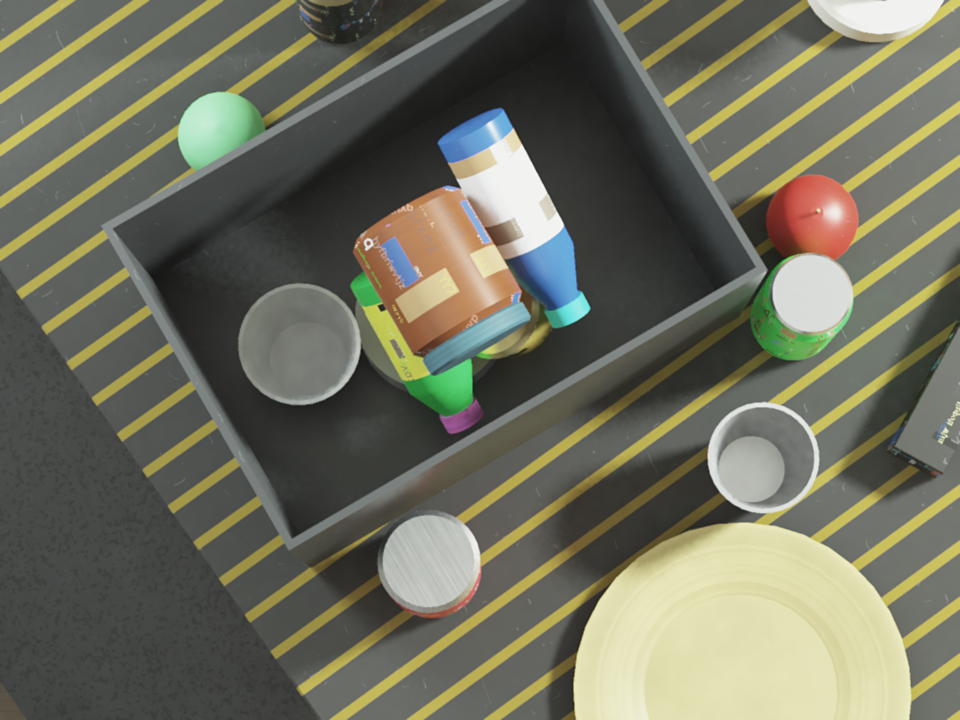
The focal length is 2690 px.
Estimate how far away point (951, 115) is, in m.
2.087
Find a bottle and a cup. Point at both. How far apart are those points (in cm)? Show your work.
Bottle: at (516, 212), depth ~ 188.1 cm
Cup: at (763, 457), depth ~ 204.9 cm
Gap across the image ~ 26.0 cm
Depth gap = 204.9 - 188.1 = 16.8 cm
Total distance = sqrt(gap across the image**2 + depth gap**2) = sqrt(26.0**2 + 16.8**2) = 31.0 cm
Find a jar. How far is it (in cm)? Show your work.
Location: (441, 279)
Edges: (400, 208), (483, 350)
Apparent size = sqrt((483 - 400)**2 + (350 - 208)**2) = 164 px
True size ~ 11.3 cm
Depth = focal length * true size / apparent size = 2690 * 11.3 / 164 = 185.3 cm
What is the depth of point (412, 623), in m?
2.038
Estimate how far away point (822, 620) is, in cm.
203.0
